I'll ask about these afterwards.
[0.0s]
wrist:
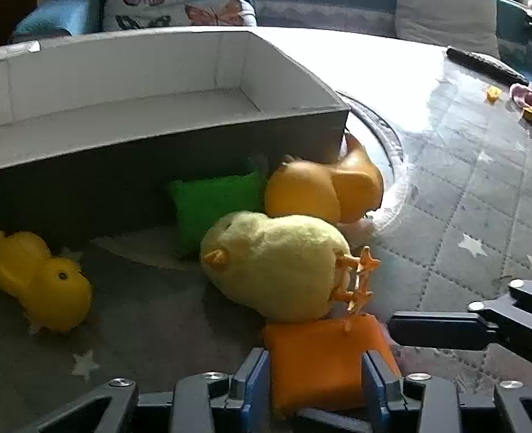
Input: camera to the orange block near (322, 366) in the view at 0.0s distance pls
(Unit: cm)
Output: 17.8 cm.
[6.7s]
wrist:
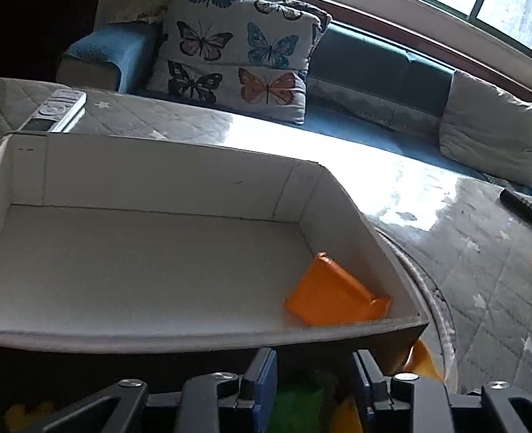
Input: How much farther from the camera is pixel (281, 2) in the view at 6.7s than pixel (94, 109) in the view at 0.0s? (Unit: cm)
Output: 120.6 cm.
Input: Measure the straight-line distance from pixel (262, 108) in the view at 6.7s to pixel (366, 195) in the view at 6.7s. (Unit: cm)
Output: 109.4 cm.
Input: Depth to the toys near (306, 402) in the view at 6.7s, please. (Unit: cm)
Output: 20.3 cm.
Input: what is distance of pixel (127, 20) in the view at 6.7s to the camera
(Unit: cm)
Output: 150.2 cm.
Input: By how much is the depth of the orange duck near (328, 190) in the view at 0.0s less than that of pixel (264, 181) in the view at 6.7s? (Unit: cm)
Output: 13.0 cm.
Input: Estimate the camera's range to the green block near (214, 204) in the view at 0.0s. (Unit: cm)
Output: 24.1 cm.
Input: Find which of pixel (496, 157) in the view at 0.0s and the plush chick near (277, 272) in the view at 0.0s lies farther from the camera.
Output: Pixel (496, 157) in the view at 0.0s.
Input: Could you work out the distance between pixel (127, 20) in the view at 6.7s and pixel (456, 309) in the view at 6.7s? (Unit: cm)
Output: 162.2 cm.
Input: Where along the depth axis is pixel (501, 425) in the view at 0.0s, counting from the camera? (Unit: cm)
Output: 7.3 cm.
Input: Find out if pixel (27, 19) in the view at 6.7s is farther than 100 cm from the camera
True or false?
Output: True.
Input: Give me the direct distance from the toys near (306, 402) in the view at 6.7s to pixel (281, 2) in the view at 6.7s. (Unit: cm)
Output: 169.0 cm.
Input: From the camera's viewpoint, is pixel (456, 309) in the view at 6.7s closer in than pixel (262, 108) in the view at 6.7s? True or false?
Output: True.
